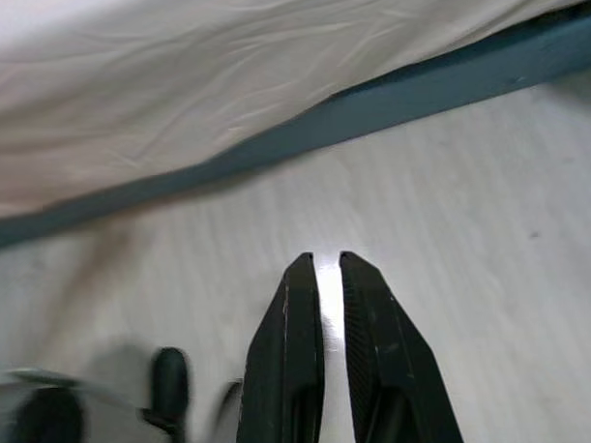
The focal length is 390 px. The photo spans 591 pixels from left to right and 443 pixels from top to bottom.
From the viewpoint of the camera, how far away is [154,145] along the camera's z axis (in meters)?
0.552

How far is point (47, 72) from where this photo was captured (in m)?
0.410

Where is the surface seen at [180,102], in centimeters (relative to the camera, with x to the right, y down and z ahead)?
(-14.4, -14.9, 48.9)

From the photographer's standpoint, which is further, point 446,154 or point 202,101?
point 446,154

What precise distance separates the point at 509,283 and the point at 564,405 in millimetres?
206

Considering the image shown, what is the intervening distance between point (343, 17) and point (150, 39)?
208 millimetres

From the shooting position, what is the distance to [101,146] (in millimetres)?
531

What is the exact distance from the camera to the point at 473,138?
2.576ft

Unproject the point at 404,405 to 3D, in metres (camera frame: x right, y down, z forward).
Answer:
(0.018, 0.031, 0.066)

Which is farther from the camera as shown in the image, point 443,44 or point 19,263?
point 19,263

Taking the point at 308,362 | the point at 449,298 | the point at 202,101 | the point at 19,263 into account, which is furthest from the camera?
the point at 19,263

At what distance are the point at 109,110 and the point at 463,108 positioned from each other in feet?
2.187

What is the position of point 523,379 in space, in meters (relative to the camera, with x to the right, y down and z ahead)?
(0.387, 0.268, 0.678)

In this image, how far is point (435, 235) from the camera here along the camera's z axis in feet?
2.465

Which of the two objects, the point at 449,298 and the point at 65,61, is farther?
the point at 449,298

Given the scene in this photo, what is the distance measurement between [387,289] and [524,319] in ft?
2.432

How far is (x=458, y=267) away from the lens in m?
0.736

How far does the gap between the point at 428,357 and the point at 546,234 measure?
31.17 inches

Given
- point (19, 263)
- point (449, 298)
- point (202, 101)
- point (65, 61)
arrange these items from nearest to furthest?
point (65, 61)
point (202, 101)
point (449, 298)
point (19, 263)

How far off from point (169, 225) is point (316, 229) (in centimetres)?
29.9

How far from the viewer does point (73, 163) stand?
547 millimetres

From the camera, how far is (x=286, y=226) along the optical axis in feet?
2.557

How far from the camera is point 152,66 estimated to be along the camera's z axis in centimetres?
43.1
